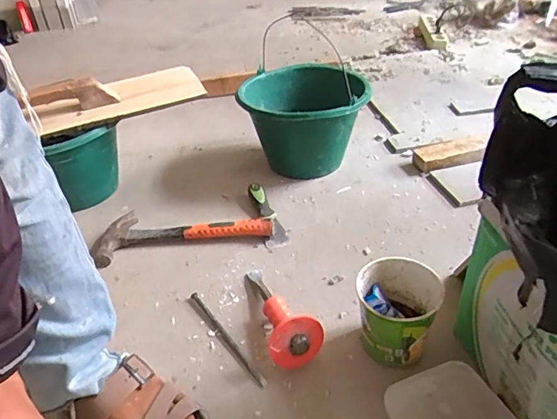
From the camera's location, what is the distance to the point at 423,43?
1.846 m

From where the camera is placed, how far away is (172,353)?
674mm

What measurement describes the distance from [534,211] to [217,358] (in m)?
0.451

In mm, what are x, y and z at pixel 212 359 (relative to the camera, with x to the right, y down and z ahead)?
(-94, 211, 655)

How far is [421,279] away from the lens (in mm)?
633

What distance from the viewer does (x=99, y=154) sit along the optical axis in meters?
0.924

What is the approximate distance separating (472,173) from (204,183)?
56.8 centimetres

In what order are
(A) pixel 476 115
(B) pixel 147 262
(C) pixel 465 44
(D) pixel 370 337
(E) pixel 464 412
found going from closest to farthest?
(E) pixel 464 412 < (D) pixel 370 337 < (B) pixel 147 262 < (A) pixel 476 115 < (C) pixel 465 44

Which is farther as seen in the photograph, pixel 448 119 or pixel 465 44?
pixel 465 44

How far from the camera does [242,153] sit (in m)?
1.136

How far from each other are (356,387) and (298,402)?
0.266 feet

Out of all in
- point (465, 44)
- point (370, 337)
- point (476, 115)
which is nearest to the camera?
point (370, 337)

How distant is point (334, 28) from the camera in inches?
82.41

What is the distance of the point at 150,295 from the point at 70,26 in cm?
205.1

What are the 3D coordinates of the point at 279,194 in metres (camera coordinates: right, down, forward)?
(0.002, -0.033, 0.987)

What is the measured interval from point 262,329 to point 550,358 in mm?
378

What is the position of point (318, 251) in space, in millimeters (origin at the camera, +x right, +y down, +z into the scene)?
(72, 75, 834)

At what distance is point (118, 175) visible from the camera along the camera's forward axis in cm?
105.2

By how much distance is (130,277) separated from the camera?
803 millimetres

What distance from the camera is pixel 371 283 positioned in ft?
2.144

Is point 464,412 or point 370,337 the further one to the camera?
point 370,337

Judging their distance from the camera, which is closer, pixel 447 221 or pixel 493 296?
pixel 493 296

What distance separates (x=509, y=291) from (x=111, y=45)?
2265mm
